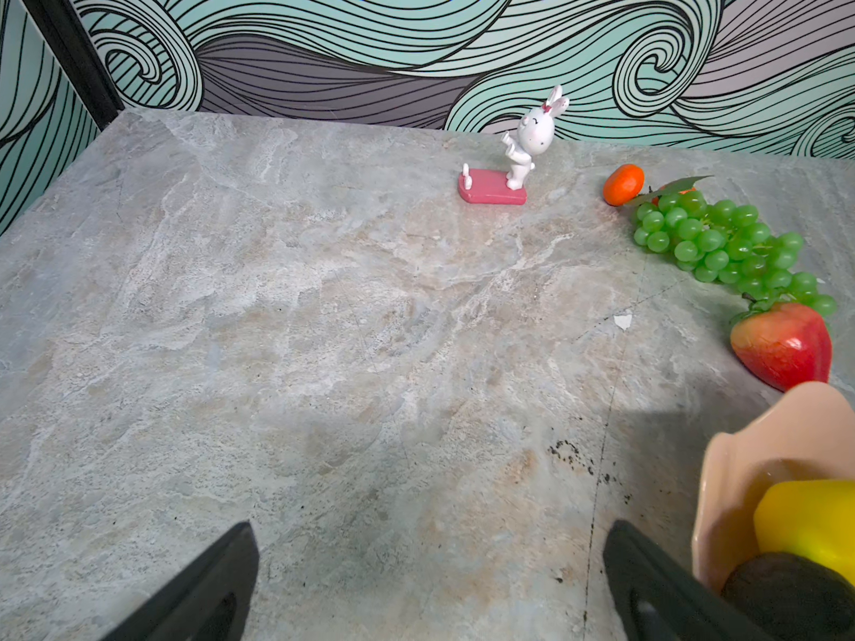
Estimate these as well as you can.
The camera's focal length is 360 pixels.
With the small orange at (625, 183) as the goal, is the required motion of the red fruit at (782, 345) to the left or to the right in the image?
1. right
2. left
2.
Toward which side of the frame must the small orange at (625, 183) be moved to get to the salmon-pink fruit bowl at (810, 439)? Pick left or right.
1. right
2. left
1.
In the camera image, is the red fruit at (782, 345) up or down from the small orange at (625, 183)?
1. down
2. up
1.
